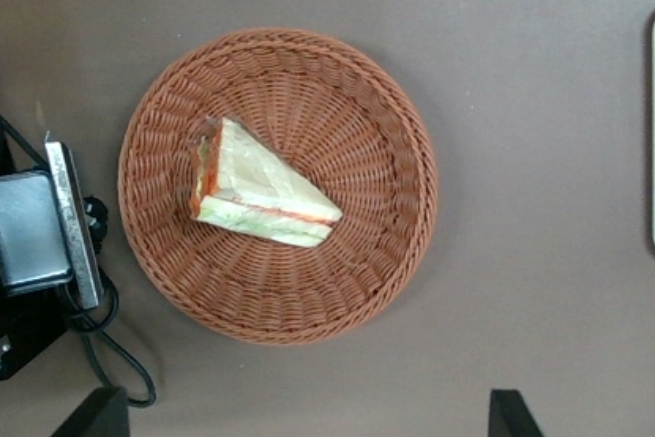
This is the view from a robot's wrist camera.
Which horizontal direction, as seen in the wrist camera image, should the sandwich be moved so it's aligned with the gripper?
right
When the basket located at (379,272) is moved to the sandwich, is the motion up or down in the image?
up
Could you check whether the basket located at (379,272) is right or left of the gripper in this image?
right
